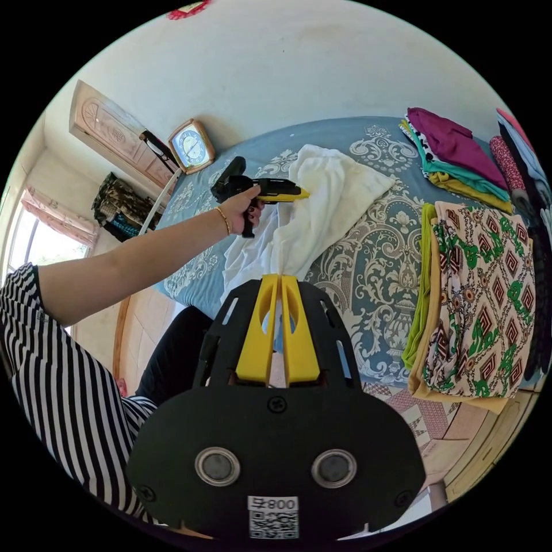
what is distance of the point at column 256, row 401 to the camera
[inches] 1.8 inches
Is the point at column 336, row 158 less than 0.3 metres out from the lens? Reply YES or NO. NO
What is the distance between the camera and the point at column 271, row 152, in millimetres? 620 millimetres
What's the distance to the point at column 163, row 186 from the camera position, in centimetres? 163.5 centimetres
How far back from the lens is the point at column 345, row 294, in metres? 0.317 metres
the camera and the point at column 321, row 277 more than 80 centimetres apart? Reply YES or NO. NO
